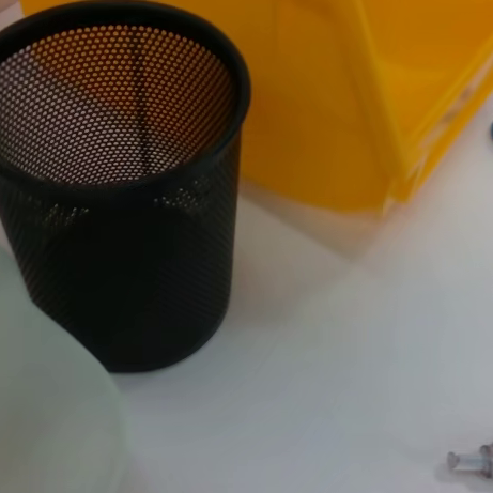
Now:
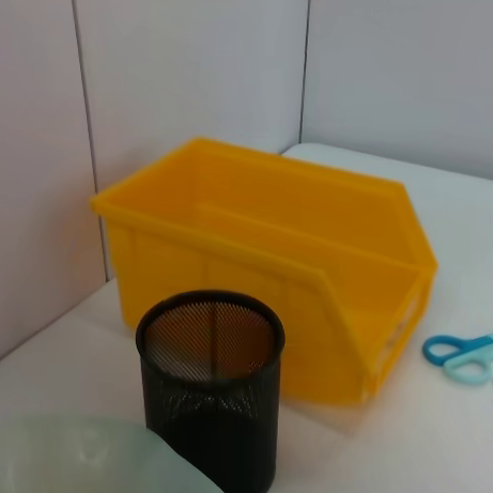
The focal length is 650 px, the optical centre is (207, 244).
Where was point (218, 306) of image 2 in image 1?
[139, 33]
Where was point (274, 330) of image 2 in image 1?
[234, 83]
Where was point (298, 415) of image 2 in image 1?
[274, 219]
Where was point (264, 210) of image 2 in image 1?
out of view
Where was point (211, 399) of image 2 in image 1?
[82, 209]
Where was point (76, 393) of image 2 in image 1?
out of view
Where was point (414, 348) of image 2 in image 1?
[480, 125]
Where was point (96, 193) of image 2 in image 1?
out of view
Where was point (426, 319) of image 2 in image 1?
out of view
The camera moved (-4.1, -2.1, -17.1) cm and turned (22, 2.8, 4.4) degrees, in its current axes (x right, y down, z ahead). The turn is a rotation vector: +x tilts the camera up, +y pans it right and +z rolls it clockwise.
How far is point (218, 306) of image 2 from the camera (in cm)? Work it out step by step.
In image 1: (139, 33)
Lens distortion: small
Corrected for the turn = (139, 33) rotated by (-22, -2.8, -4.4) degrees = (104, 296)
Parallax in x = 104 − 218 = -114 px
Pixels from centre = 104 − 207 = -103 px
Depth = (focal length × move right − pixels from centre × move ahead) / parallax = (650 × (-4.1) − (-103) × (-17.1)) / (-114) = (-2665 − 1761.3) / (-114) = -4426.3 / (-114) = 38.8 cm
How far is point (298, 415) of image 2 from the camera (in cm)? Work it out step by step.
In image 1: (274, 219)
Lens distortion: small
Corrected for the turn = (274, 219) rotated by (-22, -2.8, -4.4) degrees = (253, 473)
Parallax in y = 473 − 415 = 58 px
Pixels from centre = 473 − 244 = 229 px
Depth = (focal length × move down − pixels from centre × move ahead) / parallax = (650 × (-2.1) − 229 × (-17.1)) / 58 = (-1365 − (-3915.9)) / 58 = 2550.9 / 58 = 44.0 cm
